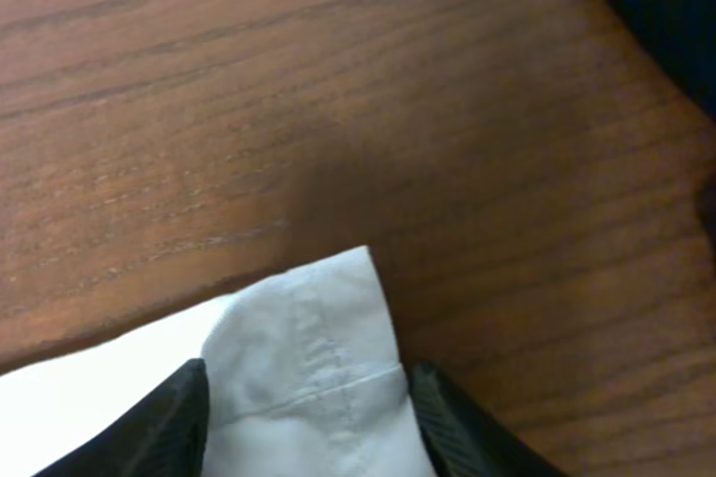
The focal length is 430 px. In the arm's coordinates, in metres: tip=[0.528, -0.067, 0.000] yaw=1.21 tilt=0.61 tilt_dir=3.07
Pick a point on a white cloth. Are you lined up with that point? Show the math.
White cloth: pixel (291, 338)
Spot straight below the gripper: (309, 393)
Gap right in the picture ≈ -0.004 m
Gap up in the picture ≈ 0.013 m
Picture right, in the arm's axes = (cos(yaw), sin(yaw)) = (cos(1.21), sin(1.21)) = (0.353, 0.936)
Picture up, in the arm's axes = (-sin(yaw), cos(yaw)) = (-0.936, 0.353)
Move = gap right × picture right + gap up × picture up = -0.004 × (0.353, 0.936) + 0.013 × (-0.936, 0.353) = (-0.014, 0.001) m
New position = tip + move = (0.528, -0.067) + (-0.014, 0.001) = (0.514, -0.066) m
Length of the move = √((-0.014)² + 0.001²) = 0.014 m
Lined up (within 0.02 m)? 0.014 < 0.02, so yes
